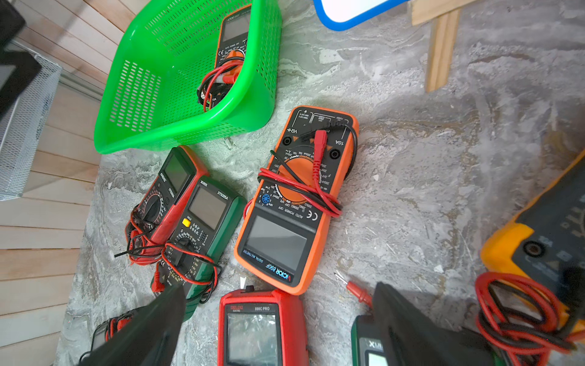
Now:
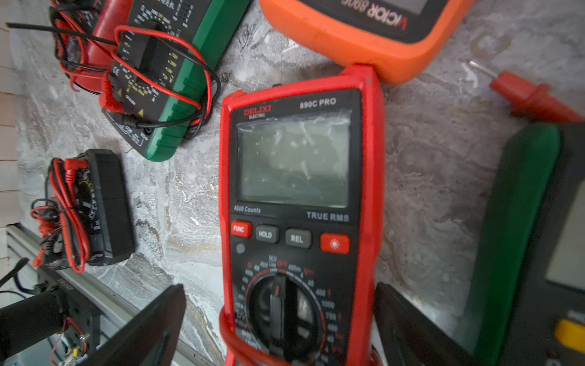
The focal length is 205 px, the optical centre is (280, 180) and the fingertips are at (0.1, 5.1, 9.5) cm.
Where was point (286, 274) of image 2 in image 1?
out of view
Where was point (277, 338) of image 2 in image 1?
out of view
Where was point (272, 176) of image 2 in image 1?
[244, 348]
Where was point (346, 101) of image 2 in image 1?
[273, 309]
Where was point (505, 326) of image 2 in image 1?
out of view
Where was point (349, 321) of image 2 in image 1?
out of view
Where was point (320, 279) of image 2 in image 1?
out of view
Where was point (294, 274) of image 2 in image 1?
out of view
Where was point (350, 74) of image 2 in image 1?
[273, 296]
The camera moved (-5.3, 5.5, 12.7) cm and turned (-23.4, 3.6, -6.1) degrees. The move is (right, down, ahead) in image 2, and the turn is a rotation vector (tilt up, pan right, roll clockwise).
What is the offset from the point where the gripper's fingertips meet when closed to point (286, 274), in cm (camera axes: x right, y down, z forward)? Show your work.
Match in image 1: out of view, so can't triangulate
Depth ≈ 9.2 cm
Right of the camera ≈ 0.3 cm
Down from the camera ≈ 4.0 cm
From the fingertips = (right, down, depth) − fingertips = (0.3, 4.0, 9.2) − (0.1, 5.1, 9.5) = (0.2, -1.1, -0.3) cm
Between the fingers? maybe
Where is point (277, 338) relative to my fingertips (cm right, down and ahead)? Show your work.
Match in image 1: out of view, so can't triangulate
Depth ≈ 9.2 cm
Right of the camera ≈ -0.1 cm
Down from the camera ≈ 6.6 cm
From the fingertips = (right, down, depth) − fingertips = (-0.1, 6.6, 9.2) − (0.1, 5.1, 9.5) = (-0.2, 1.5, -0.3) cm
Between the fingers? maybe
